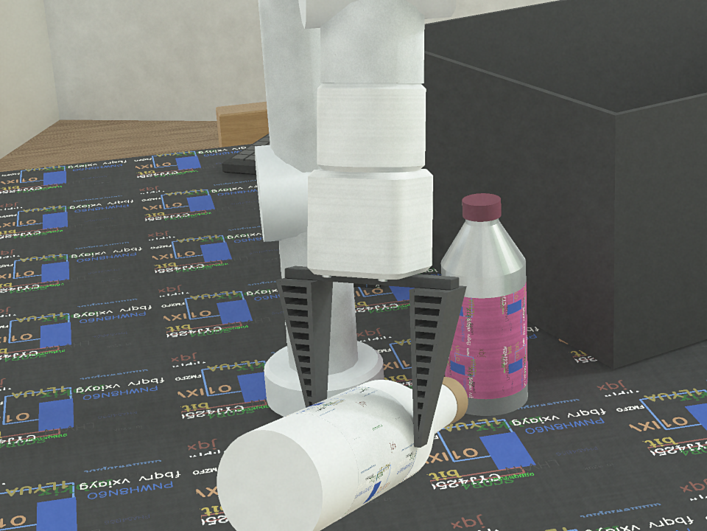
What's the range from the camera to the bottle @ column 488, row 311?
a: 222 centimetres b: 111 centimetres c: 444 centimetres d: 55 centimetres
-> b
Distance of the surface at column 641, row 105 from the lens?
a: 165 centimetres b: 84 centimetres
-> a
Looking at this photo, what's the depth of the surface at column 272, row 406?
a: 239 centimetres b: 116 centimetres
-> b
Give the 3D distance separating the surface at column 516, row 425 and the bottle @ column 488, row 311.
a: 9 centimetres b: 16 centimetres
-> a
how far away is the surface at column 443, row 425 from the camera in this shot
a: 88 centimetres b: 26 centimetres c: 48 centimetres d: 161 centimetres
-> a
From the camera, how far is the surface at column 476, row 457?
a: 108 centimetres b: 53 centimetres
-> a
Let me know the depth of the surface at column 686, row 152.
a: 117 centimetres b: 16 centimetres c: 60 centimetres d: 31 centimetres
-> a
